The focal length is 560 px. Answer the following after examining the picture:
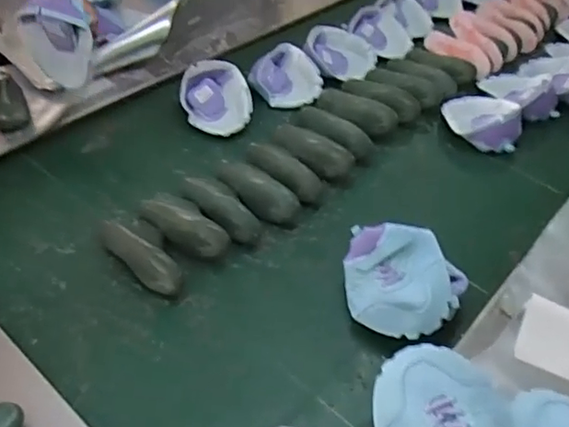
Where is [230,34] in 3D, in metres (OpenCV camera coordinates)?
(-0.127, -0.423, 1.334)

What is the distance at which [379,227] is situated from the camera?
31.81 inches

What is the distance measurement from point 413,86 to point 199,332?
2.371ft

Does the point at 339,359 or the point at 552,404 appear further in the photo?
the point at 339,359

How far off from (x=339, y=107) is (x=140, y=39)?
43.2 cm

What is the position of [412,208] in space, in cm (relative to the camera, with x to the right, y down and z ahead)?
(21.8, -0.9, 95.8)

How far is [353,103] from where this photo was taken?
1.112m

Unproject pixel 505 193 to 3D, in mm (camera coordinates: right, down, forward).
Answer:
(392, -35, 998)

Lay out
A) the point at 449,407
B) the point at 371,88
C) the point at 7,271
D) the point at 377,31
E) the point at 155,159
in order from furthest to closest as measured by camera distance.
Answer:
the point at 377,31, the point at 371,88, the point at 155,159, the point at 7,271, the point at 449,407

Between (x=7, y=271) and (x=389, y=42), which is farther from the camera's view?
(x=389, y=42)

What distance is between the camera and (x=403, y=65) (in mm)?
1260

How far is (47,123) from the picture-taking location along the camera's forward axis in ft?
3.429

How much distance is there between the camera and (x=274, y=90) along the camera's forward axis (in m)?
1.200

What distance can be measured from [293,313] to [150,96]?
57.4 centimetres

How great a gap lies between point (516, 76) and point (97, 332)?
104.0 centimetres

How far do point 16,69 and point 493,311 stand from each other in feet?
3.180

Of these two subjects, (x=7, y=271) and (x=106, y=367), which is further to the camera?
(x=7, y=271)

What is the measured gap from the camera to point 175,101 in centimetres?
113.0

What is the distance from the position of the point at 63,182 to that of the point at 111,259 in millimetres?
194

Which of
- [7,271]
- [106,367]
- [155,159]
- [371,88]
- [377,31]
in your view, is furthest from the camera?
[377,31]

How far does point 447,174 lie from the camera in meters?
1.030

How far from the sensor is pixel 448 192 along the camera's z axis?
991mm

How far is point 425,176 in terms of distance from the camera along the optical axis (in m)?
1.022
